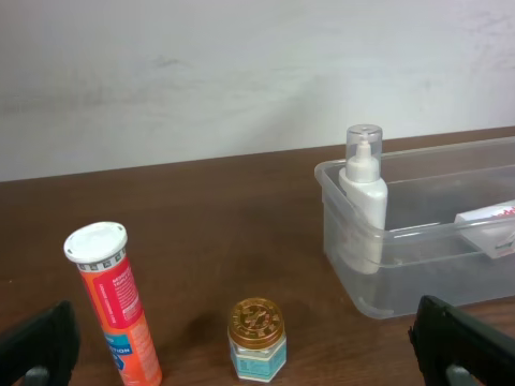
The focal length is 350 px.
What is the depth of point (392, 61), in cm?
58.9
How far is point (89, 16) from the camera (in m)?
0.501
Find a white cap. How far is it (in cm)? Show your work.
Position in the image: (96, 241)
Edge pixels: (65, 252), (126, 232)
Span in pixels = sqrt((126 - 65)**2 + (252 - 232)**2) = 64 px
Actual span ~ 3.4 cm
Depth = focal length * actual span / span in pixels = 350 * 3.4 / 64 = 18.6 cm
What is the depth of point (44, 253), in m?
0.412
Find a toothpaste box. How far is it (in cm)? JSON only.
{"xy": [503, 239], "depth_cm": 25.7}
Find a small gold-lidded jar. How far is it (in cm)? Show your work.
Position in the image: (255, 317)
Edge pixels: (230, 339), (284, 339)
Span in pixels = 284 - 230 = 54 px
Actual span ~ 3.8 cm
Depth = focal length * actual span / span in pixels = 350 * 3.8 / 54 = 24.6 cm
